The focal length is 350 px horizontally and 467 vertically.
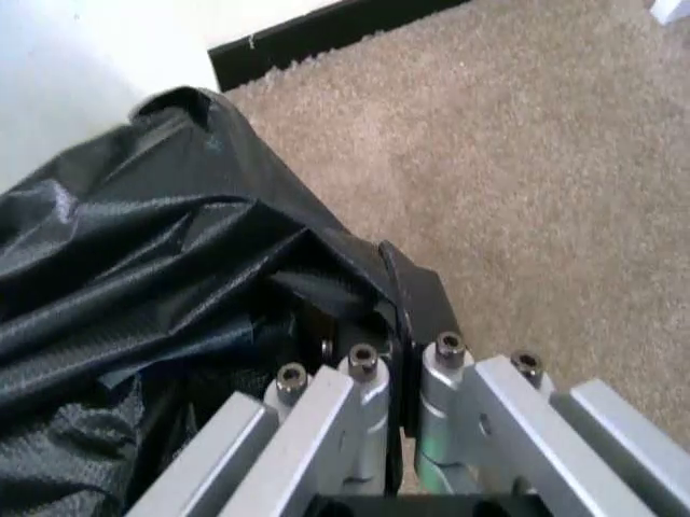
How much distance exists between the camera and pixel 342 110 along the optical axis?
49.1 cm

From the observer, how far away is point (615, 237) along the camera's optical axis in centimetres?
37.2

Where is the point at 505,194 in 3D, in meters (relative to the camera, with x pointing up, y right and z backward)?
(0.060, 0.192, -0.411)

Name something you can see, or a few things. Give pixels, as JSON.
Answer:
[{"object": "crinkled garbage bag", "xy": [140, 268]}]

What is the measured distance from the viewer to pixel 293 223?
109mm

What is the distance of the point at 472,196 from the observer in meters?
0.417

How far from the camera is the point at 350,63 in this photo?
0.519 m

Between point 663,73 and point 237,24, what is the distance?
550mm

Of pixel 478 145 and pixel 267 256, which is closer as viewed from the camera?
pixel 267 256

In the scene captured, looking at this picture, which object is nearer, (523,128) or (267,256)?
(267,256)

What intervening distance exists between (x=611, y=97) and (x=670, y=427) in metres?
0.295

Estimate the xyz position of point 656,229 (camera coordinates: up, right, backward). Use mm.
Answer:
(26, 332, -365)

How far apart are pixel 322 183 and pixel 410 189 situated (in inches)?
4.39

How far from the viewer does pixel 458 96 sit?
469 millimetres

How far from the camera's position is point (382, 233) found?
0.418 metres

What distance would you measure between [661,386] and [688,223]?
0.141 m

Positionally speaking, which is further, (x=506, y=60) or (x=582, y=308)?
(x=506, y=60)

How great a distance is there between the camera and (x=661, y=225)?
1.199 ft
